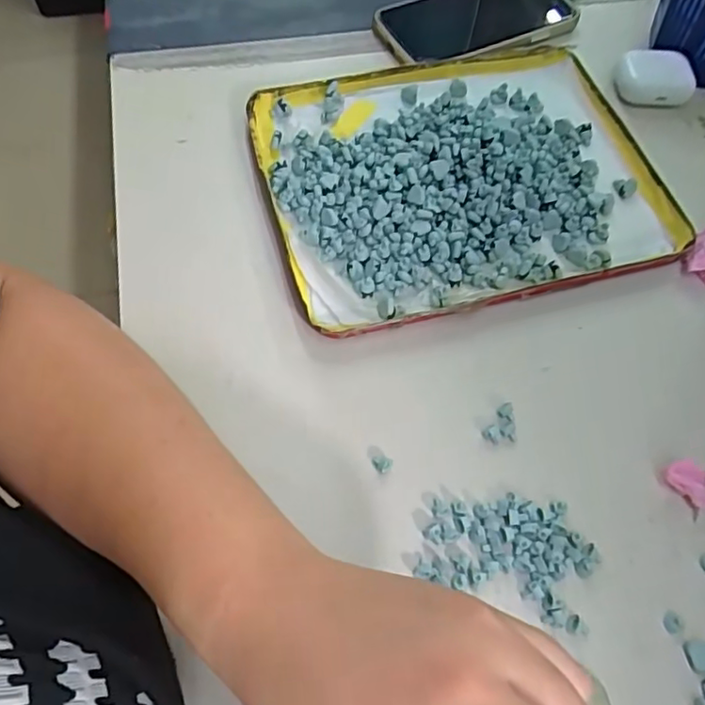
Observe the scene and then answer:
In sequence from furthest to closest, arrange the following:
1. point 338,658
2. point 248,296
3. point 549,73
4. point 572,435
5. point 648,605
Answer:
point 549,73
point 248,296
point 572,435
point 648,605
point 338,658

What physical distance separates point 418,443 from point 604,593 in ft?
0.361

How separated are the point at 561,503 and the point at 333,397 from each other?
12.6 centimetres

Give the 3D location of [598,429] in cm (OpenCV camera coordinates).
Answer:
(13.1, 4.1, 32.6)

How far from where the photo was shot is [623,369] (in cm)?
34.3

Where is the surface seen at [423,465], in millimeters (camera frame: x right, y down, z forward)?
(36, 58, 312)

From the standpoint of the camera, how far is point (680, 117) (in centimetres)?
45.6

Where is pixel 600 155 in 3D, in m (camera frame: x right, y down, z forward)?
(0.167, -0.133, 0.412)

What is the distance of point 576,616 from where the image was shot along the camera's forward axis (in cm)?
27.8

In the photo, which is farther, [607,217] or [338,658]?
[607,217]

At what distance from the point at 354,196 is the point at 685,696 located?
0.306 metres

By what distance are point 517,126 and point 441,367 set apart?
0.619 ft

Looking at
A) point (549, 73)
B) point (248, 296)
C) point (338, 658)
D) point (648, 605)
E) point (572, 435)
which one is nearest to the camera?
point (338, 658)

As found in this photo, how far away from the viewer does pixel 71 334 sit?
278 mm

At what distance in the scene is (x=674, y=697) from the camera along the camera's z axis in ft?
0.874

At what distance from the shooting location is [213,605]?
197 millimetres

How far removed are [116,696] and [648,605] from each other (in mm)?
232

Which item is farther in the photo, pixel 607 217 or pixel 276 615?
pixel 607 217

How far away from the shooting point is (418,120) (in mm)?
412

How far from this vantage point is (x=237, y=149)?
40.5 centimetres

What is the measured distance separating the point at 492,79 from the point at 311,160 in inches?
6.25

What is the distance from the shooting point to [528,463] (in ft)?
1.028
